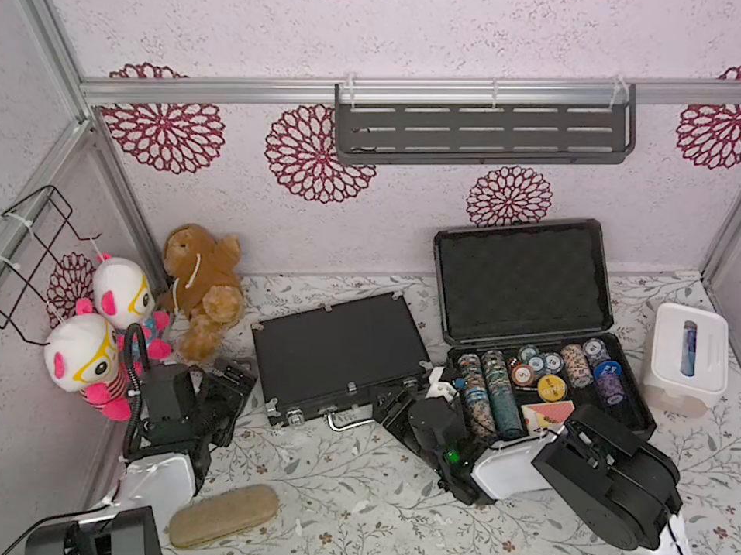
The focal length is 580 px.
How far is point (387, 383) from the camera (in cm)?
99.7
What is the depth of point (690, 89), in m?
0.94
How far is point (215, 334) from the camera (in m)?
1.06
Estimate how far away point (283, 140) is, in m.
1.04
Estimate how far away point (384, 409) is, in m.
0.91
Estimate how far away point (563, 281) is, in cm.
108.4
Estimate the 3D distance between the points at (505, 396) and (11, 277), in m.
0.76
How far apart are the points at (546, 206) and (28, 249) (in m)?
0.89
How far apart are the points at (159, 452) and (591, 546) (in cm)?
63.0
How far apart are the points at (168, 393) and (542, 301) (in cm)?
67.4
